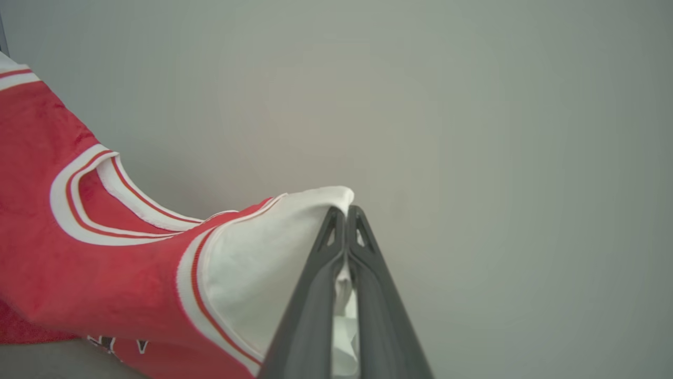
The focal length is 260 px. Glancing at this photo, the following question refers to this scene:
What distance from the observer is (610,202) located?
253 mm

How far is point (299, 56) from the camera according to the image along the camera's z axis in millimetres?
304

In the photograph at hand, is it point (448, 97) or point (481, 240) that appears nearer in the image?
point (448, 97)

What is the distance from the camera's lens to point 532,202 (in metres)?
0.277

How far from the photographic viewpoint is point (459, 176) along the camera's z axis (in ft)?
0.957

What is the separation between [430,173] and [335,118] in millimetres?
131

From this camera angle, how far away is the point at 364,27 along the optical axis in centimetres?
27.8

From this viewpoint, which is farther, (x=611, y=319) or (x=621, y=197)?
(x=611, y=319)

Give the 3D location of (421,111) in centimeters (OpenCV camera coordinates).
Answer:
(9.5, -8.4, 28.5)

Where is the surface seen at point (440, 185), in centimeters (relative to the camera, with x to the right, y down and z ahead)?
(12.4, -0.3, 30.2)

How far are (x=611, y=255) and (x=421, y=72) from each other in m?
0.287

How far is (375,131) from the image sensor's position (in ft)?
1.007

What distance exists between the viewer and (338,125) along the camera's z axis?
0.318 m

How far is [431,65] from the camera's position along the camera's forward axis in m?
0.273

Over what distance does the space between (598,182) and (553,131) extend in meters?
0.069

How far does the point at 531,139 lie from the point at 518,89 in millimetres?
52
